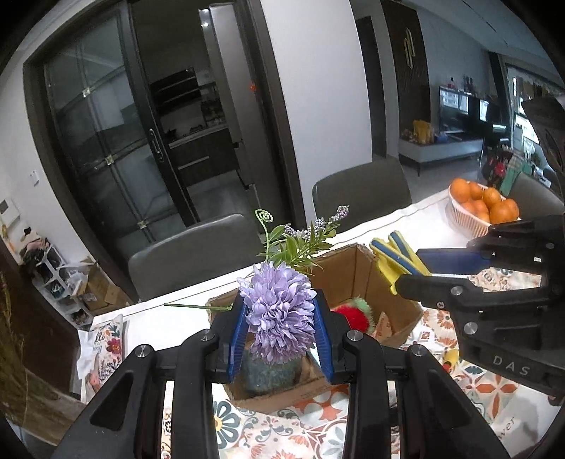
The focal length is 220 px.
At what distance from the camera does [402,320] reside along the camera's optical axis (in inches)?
9.52

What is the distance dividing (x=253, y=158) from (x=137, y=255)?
1.127 meters

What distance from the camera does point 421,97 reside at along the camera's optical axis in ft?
6.227

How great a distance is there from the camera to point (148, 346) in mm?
65

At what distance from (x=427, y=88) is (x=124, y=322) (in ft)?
11.478

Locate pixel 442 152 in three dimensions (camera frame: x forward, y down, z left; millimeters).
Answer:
(1976, -1091, -2021)

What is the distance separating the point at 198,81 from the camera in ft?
7.512

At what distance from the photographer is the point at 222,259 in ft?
1.739

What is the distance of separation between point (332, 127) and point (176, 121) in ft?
8.643

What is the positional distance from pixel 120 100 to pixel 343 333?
1.441 m

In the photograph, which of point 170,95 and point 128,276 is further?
point 170,95

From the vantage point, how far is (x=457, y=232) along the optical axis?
0.456 m

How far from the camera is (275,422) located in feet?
0.813

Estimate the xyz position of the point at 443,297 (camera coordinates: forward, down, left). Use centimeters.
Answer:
(8.9, 3.1, -8.7)

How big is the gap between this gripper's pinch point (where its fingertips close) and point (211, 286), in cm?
41.1

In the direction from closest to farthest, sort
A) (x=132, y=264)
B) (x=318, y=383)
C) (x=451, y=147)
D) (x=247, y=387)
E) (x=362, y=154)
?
(x=318, y=383)
(x=247, y=387)
(x=132, y=264)
(x=362, y=154)
(x=451, y=147)

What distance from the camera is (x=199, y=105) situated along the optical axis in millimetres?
2641

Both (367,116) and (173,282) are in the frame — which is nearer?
(173,282)

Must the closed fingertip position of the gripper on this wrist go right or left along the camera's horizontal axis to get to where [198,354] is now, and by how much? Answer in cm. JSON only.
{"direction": "left", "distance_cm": 2.9}

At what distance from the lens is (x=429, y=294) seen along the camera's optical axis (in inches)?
3.89

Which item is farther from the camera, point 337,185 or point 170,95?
point 170,95

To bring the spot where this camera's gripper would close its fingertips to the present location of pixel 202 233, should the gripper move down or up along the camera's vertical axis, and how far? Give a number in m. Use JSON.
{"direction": "up", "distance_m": 0.052}

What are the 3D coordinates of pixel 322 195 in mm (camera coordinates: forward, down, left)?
(570, -119, -114)

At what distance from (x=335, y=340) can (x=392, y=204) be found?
2.191 feet

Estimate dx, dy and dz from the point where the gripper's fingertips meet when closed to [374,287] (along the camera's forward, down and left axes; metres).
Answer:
(0.167, 0.035, -0.141)

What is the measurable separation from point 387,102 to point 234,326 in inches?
118.29

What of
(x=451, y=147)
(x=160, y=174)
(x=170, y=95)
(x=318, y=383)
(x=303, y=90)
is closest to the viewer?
(x=318, y=383)
